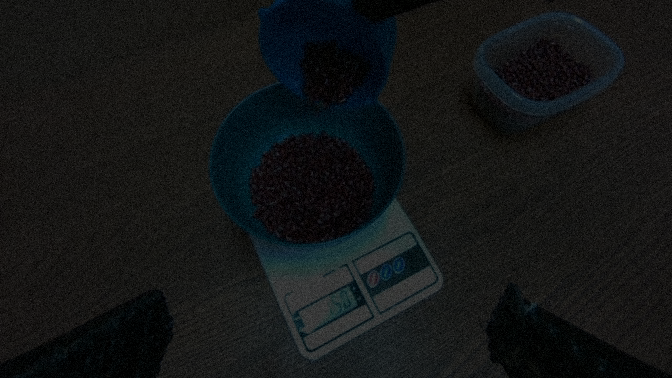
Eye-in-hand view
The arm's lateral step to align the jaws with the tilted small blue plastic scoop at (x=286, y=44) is 0.034 m left.
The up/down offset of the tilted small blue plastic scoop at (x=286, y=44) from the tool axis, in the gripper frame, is 0.059 m up.
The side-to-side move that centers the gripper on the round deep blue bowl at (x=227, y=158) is 0.101 m left.
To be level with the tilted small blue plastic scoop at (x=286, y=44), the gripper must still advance 0.178 m.
